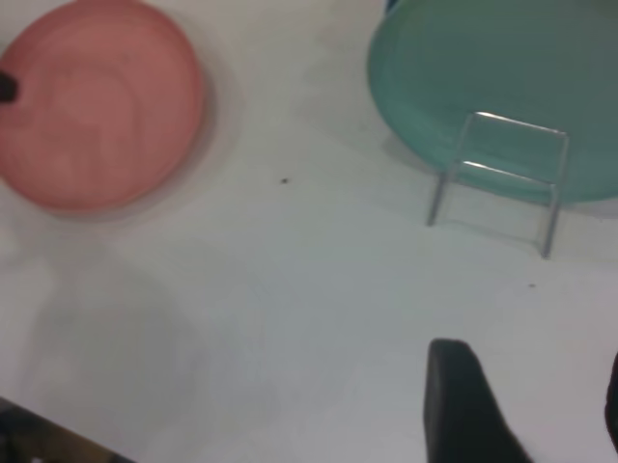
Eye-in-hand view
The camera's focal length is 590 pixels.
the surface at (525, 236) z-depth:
0.432 m.
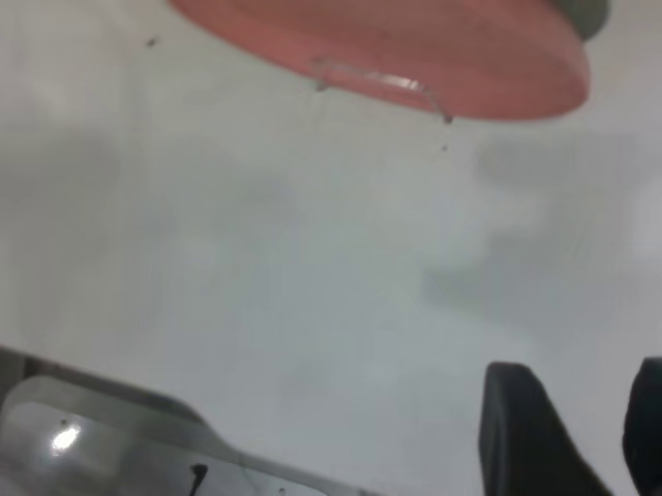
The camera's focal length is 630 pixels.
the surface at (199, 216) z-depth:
0.428 m.
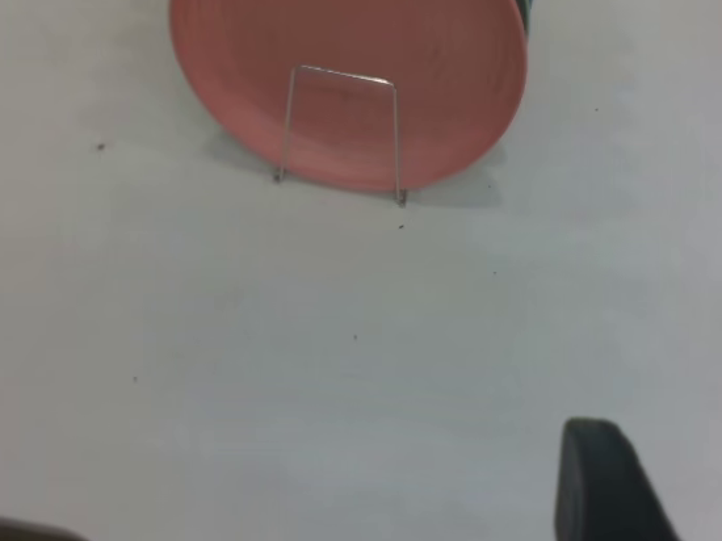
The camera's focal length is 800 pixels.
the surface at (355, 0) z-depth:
0.480 m.
